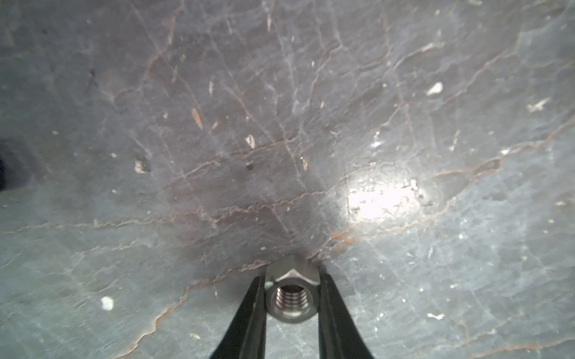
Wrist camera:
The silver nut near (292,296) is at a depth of ninety millimetres.
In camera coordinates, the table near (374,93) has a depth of seventy-four millimetres.
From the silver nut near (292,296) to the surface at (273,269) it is fourteen millimetres.
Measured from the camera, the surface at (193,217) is eighty-seven millimetres away.
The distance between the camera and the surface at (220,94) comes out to seventy-four millimetres.
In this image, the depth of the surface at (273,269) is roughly ninety millimetres.
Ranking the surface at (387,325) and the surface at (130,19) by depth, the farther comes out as the surface at (387,325).
